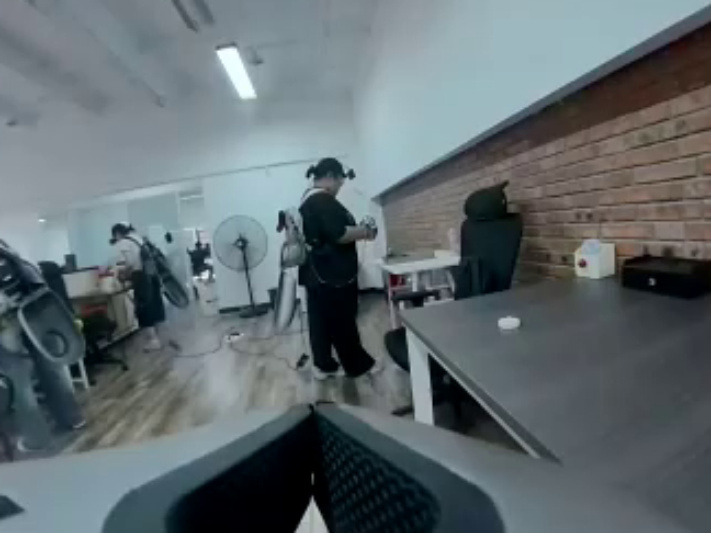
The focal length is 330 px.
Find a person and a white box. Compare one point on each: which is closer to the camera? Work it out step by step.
Person: at (332, 262), depth ≈ 210.2 cm
White box: at (593, 257), depth ≈ 97.7 cm
Comparison: 97.7 < 210.2
Closer: white box
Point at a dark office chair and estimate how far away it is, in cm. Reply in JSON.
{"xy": [492, 244], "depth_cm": 150.3}
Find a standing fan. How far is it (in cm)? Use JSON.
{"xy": [240, 244], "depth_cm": 437.1}
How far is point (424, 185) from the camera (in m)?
2.891
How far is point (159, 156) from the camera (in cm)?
438.4
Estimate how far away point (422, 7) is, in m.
1.895
